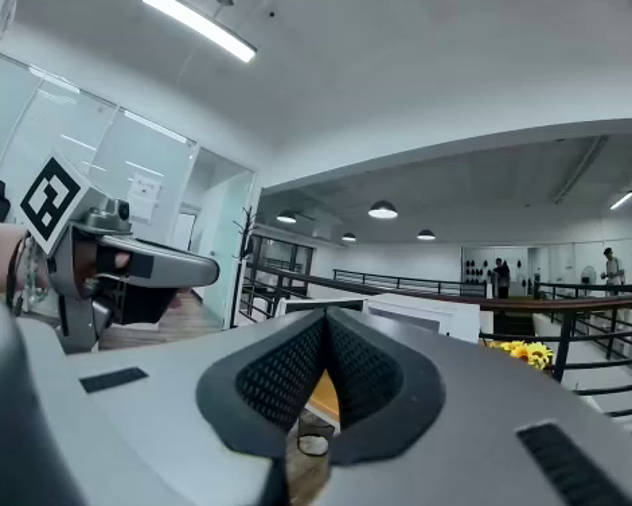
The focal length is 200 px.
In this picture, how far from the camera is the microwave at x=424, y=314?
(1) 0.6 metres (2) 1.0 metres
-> 1
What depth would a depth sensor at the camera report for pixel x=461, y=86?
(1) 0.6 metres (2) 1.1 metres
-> 2
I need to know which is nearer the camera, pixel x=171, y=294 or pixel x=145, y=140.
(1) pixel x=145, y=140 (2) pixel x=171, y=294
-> 2
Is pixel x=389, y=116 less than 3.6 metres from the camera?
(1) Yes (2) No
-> 1
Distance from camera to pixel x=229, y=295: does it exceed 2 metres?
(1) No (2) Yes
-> 2
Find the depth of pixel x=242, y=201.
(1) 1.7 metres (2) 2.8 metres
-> 2
